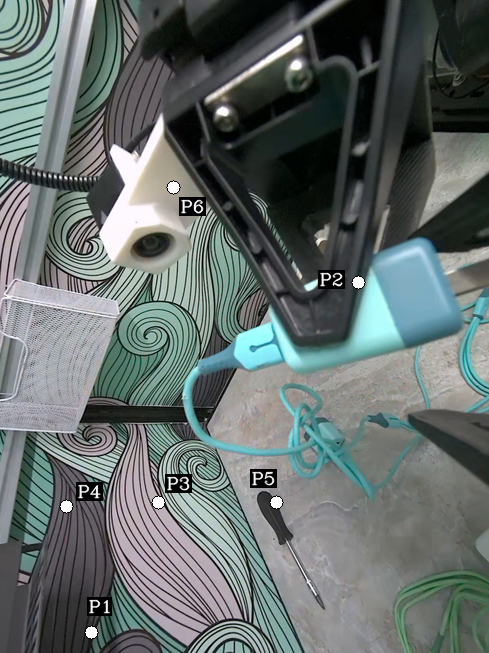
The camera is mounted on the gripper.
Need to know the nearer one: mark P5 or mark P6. Mark P6.
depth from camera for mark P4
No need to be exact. 517 mm.
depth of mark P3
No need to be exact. 585 mm.
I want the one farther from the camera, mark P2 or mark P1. Mark P1.
